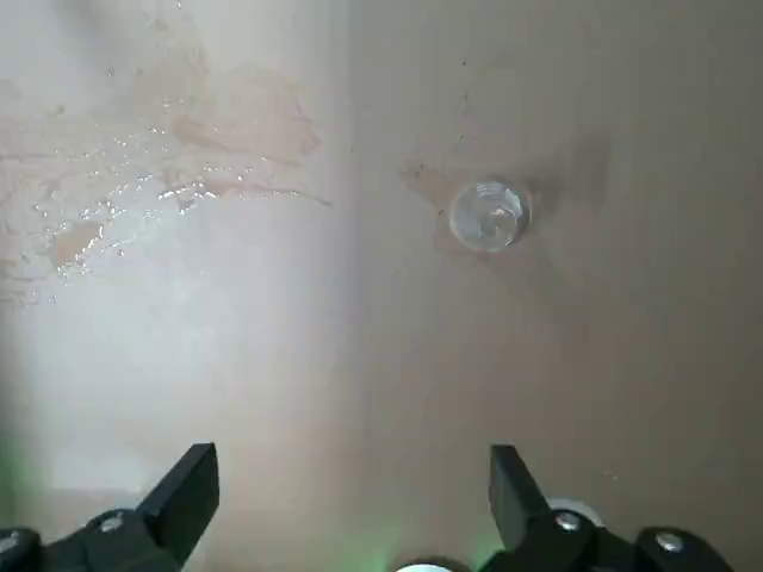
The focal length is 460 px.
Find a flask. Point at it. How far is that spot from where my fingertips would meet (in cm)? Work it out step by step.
Where the fingertips would meet: pixel (357, 449), depth ≈ 15.6 cm
Flask: pixel (491, 216), depth ≈ 55.5 cm
Ahead = object depth - fingertip depth = 55.5 - 15.6 = 39.9 cm
Right of the fingertips ≈ 13.9 cm
Down from the fingertips ≈ -14.1 cm
Total distance = sqrt(ahead^2 + right^2 + down^2) = sqrt(39.9^2 + 13.9^2 + (-14.1)^2) = 44.5 cm
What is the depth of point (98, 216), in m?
0.626
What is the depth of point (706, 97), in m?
0.500
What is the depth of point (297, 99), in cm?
55.9
